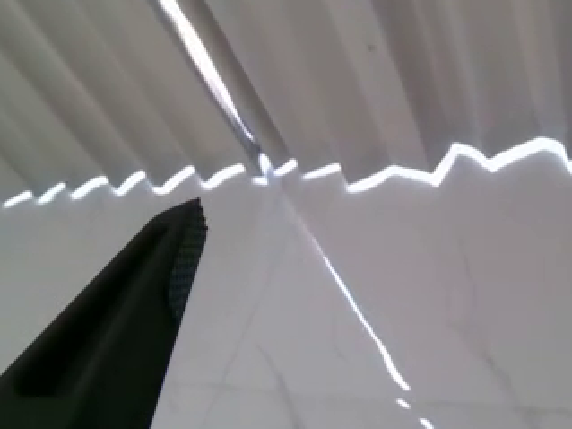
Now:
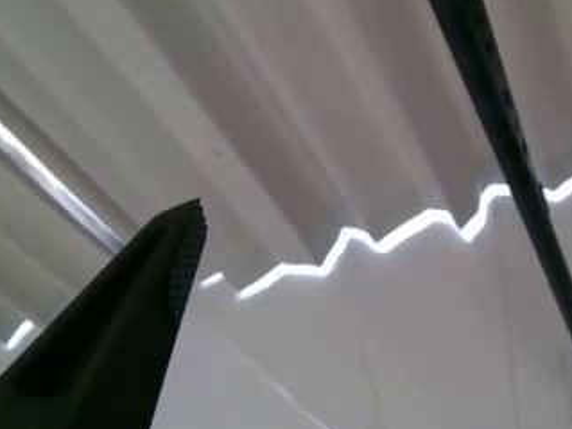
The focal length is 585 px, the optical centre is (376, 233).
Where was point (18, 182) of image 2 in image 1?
[173, 42]
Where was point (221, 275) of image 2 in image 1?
[338, 166]
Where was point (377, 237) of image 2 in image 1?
[488, 155]
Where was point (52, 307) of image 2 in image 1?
[165, 168]
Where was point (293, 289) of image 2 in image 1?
[401, 191]
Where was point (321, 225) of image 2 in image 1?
[440, 135]
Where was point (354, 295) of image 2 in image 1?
[462, 204]
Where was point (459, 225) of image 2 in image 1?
[569, 158]
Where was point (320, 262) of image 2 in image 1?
[432, 170]
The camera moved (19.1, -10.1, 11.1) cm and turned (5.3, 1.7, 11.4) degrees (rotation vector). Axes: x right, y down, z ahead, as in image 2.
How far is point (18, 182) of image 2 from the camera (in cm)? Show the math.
Same point in image 1: (173, 42)
Lens distortion: small
Without the rotation = (173, 42) rotated by (-5.3, -1.7, -11.4) degrees = (130, 143)
Disparity in x = 130 - 18 = 112 px
Pixels from centre = 130 - 376 = -246 px
Depth = (focal length × move right - pixels from centre × move ahead) / disparity = (585 × 19.1 - (-246) × 11.1) / 112 = (11173.5 - (-2730.6)) / 112 = 13904.1 / 112 = 124.1 cm
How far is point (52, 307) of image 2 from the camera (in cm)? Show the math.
Same point in image 1: (165, 168)
Lens distortion: small
Without the rotation = (165, 168) rotated by (-5.3, -1.7, -11.4) degrees = (142, 267)
Disparity in x = 142 - 52 = 90 px
Pixels from centre = 142 - 376 = -234 px
Depth = (focal length × move right - pixels from centre × move ahead) / disparity = (585 × 19.1 - (-234) × 11.1) / 90 = (11173.5 - (-2597.4)) / 90 = 13770.9 / 90 = 153.0 cm
